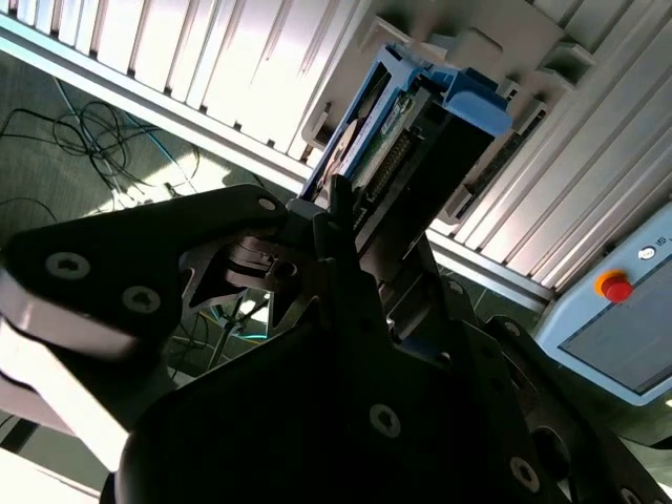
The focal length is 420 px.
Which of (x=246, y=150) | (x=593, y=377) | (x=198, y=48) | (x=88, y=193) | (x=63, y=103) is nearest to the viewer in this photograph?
(x=198, y=48)

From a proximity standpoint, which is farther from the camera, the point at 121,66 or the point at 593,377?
the point at 593,377

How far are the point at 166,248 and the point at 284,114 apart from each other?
39.0 cm

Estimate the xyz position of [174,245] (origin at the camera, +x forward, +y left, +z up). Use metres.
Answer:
(0.084, 0.033, 0.001)

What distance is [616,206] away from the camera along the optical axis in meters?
0.48

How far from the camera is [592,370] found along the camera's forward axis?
559 mm

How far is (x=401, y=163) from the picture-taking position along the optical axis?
126 millimetres

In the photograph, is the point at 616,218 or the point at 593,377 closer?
the point at 616,218

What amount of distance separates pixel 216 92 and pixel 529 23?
1.034ft

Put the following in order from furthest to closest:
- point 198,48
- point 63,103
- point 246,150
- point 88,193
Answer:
1. point 88,193
2. point 63,103
3. point 246,150
4. point 198,48

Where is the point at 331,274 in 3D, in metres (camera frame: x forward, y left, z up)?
(0.095, 0.001, -0.006)

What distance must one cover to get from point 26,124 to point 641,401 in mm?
1706

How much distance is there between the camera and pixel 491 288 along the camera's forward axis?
0.54 m

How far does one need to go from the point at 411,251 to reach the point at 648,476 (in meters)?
0.08

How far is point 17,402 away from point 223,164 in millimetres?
1355

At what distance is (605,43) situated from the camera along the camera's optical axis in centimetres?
39.7

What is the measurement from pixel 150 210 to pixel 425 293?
8.0cm

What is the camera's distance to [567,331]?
0.53 metres

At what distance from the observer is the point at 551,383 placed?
0.11m

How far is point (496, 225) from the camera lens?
0.50 meters

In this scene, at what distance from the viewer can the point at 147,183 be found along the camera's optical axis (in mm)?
1398

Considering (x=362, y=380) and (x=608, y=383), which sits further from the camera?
(x=608, y=383)

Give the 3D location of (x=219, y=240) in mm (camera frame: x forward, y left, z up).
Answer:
(96, 27, 2)
